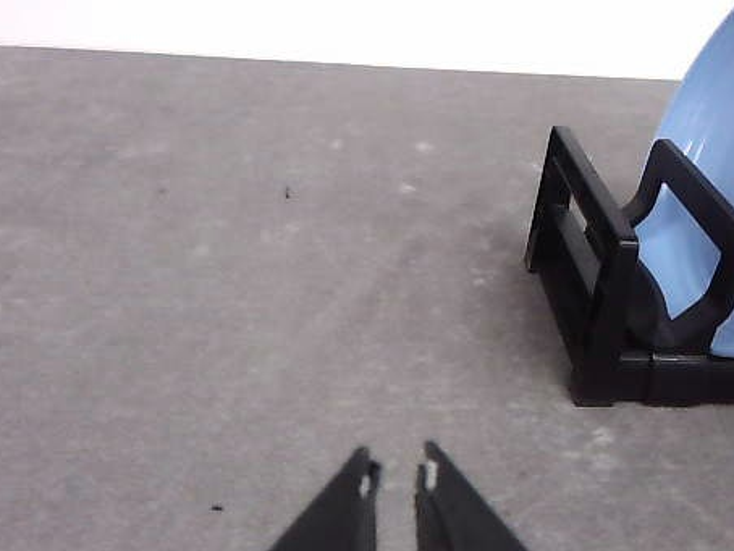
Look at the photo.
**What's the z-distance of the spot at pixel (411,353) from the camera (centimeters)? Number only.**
33.2

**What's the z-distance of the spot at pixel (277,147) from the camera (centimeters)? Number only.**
53.1

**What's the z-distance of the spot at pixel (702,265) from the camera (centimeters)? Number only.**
33.6

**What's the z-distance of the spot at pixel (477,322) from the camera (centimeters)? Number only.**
35.5

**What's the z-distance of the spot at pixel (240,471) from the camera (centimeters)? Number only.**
26.8

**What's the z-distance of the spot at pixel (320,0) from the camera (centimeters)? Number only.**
68.3

